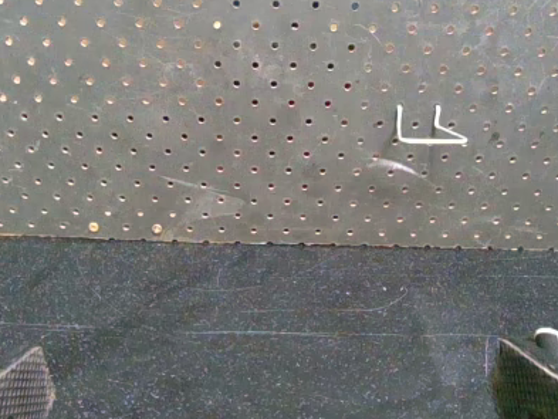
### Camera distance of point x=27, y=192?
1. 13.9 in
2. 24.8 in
1. 13.9 in

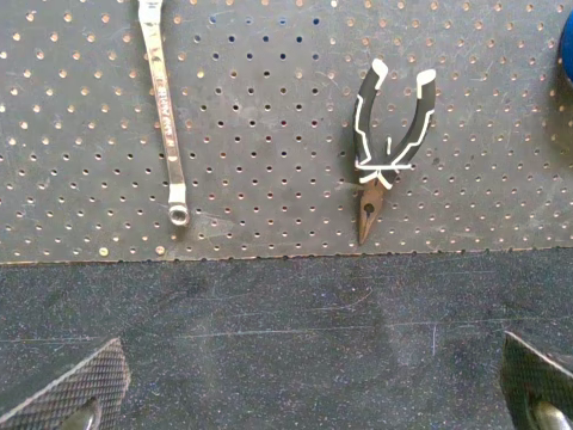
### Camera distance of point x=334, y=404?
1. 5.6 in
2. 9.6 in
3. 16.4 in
2. 9.6 in

